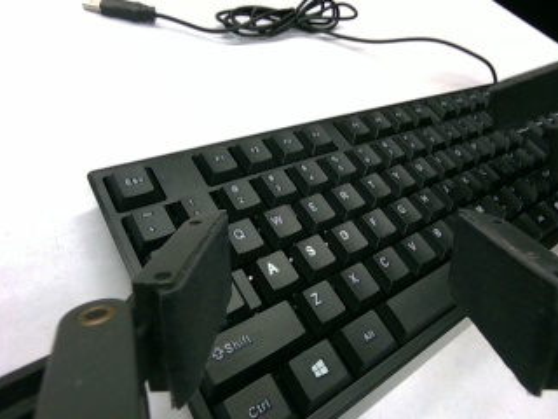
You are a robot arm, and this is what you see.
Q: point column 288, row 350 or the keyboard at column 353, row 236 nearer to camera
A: point column 288, row 350
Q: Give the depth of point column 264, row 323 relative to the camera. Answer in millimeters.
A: 133 millimeters
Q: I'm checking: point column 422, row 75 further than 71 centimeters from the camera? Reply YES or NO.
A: NO
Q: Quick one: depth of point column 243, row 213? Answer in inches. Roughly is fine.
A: 6 inches
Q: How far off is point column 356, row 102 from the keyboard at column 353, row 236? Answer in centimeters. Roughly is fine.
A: 14 centimeters
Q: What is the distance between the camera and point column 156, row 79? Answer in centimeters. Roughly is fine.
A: 24 centimeters
